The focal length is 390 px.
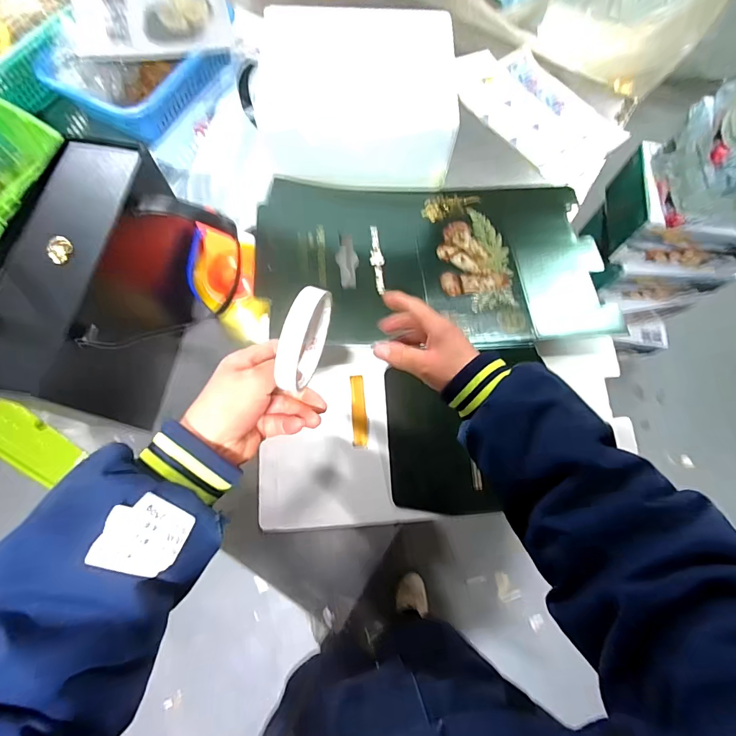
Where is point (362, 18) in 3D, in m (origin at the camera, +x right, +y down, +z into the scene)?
(-0.009, -0.544, 0.614)

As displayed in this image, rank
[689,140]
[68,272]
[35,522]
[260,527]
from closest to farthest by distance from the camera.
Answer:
1. [35,522]
2. [68,272]
3. [260,527]
4. [689,140]

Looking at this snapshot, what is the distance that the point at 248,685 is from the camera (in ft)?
3.527

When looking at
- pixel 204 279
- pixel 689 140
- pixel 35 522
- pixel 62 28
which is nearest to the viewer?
pixel 35 522

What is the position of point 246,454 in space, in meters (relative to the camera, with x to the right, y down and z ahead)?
(-0.092, 0.066, 0.300)

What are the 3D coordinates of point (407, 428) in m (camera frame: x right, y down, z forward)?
(0.055, 0.084, 0.549)

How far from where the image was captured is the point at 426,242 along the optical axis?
0.652 meters

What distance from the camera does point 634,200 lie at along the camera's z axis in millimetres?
891

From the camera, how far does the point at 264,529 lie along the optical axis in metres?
0.510

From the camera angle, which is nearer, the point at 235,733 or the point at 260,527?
the point at 260,527

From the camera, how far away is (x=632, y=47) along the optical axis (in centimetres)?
70.9

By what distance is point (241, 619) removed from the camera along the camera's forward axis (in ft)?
3.745

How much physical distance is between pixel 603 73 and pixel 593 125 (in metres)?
0.126

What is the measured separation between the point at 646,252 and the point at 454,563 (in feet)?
3.260

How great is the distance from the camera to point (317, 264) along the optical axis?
594mm

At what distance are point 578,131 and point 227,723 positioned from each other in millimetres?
1591

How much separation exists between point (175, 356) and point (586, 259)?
66.5cm

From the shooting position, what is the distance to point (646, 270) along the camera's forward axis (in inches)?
37.63

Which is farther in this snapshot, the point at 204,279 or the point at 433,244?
the point at 433,244

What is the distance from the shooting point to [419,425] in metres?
0.551

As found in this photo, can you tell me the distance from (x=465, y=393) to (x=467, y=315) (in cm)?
25.6

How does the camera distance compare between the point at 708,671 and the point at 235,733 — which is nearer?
the point at 708,671

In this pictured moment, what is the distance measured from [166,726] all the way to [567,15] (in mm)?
1939
